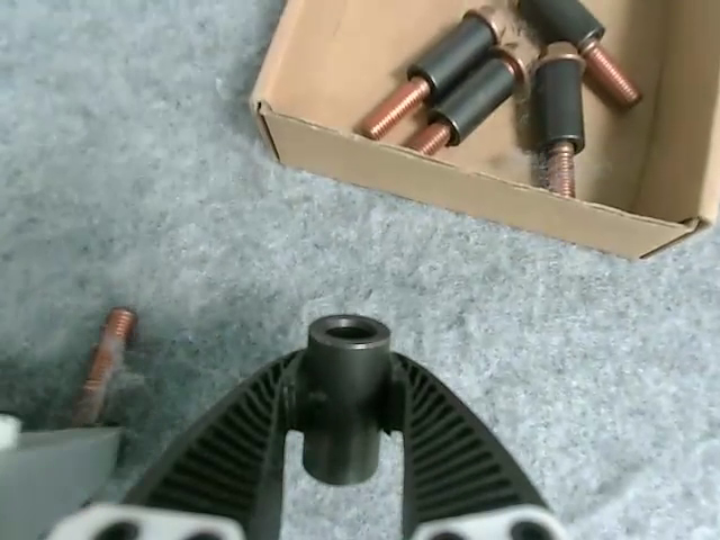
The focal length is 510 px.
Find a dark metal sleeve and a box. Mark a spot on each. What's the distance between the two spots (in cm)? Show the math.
Dark metal sleeve: at (558, 19), depth ~ 20.4 cm
Box: at (339, 53), depth ~ 21.6 cm
Difference across the image ~ 8.9 cm
Depth difference = 21.6 - 20.4 = 1.2 cm
Distance = sqrt(difference across the image**2 + depth difference**2) = sqrt(8.9**2 + 1.2**2) = 9.0 cm
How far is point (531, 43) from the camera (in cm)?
21.7
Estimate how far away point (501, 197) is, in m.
0.173
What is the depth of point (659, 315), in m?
0.186
